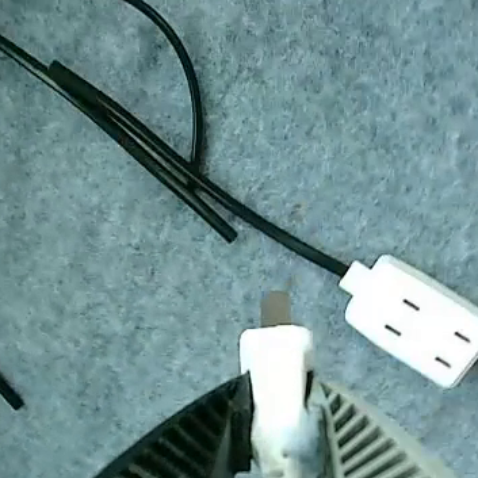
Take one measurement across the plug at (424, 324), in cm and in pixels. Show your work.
True size ≈ 5.6 cm
Edges: (346, 274), (477, 358)
Apparent size = √((477 - 346)² + (358 - 274)²) = 156 px
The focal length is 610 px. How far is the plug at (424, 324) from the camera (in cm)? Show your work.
Depth = focal length · true size / apparent size = 610 · 5.6 / 156 = 21.9 cm
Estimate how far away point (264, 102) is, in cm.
22.3
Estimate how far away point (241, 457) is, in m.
0.122
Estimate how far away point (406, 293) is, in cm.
21.8
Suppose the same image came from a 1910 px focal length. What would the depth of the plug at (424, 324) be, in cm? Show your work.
Depth = focal length · true size / apparent size = 1910 · 5.6 / 156 = 68.6 cm
